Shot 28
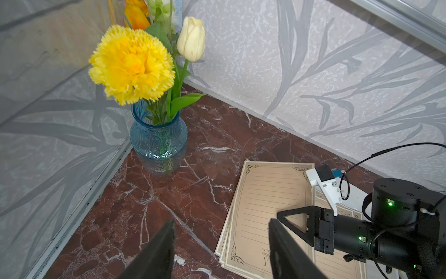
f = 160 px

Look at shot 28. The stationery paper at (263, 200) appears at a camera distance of 39.2 centimetres.
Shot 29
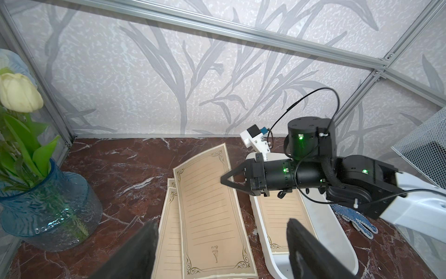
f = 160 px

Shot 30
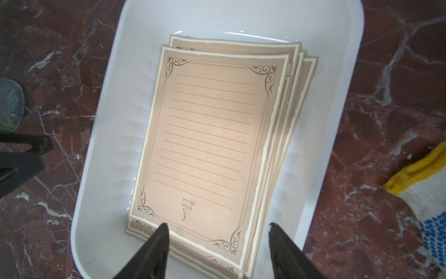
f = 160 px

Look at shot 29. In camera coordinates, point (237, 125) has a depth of 73.0 centimetres.
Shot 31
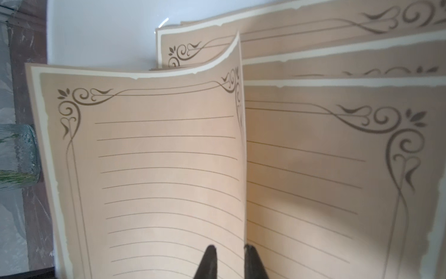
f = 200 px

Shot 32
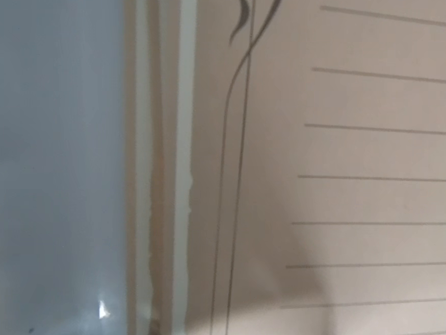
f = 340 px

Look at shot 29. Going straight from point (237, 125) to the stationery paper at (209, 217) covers 44.4 centimetres.
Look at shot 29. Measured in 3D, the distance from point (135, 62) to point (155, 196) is 37.3 centimetres.
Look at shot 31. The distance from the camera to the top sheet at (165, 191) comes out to 16.5 centimetres.
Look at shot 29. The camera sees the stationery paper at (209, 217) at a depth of 36.2 centimetres.
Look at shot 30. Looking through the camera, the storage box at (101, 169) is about 20.8 centimetres away.
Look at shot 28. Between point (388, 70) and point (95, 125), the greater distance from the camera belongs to point (388, 70).
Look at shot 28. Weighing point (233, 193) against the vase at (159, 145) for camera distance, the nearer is the vase at (159, 145).
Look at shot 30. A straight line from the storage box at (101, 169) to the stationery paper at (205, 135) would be 14.4 centimetres long.
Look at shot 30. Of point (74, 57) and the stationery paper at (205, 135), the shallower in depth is the stationery paper at (205, 135).
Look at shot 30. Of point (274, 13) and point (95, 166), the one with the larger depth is point (95, 166).
